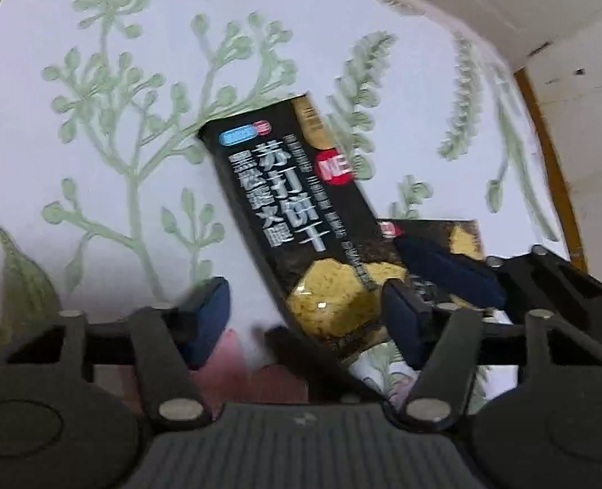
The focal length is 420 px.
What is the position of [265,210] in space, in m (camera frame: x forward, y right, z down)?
(0.172, -0.015, -0.014)

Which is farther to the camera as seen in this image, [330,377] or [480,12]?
[480,12]

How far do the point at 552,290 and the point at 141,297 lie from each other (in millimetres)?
166

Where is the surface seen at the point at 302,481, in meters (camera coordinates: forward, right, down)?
(0.050, 0.000, 0.032)

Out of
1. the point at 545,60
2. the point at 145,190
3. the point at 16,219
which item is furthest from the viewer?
the point at 545,60

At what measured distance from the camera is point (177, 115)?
17.6 centimetres

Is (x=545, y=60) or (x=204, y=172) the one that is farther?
(x=545, y=60)

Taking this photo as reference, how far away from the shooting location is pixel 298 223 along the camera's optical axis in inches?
6.85

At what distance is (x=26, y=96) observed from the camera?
0.456ft

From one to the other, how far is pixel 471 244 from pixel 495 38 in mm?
1425

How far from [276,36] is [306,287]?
148 mm

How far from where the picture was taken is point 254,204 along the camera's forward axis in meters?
0.172

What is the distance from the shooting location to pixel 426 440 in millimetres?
58

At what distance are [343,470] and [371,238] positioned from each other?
135 millimetres

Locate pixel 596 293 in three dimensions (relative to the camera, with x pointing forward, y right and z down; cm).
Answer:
(15.2, 12.9, 2.6)

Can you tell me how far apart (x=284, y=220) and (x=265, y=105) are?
0.220ft

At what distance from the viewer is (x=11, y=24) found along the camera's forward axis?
0.457 feet

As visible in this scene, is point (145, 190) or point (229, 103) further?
point (229, 103)

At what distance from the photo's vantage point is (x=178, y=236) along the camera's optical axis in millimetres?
163

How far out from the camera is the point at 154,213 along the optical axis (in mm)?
159

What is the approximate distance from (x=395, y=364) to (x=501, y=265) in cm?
7.0

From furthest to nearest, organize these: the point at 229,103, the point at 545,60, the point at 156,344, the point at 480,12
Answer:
the point at 545,60 → the point at 480,12 → the point at 229,103 → the point at 156,344

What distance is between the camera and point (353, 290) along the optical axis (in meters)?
0.171
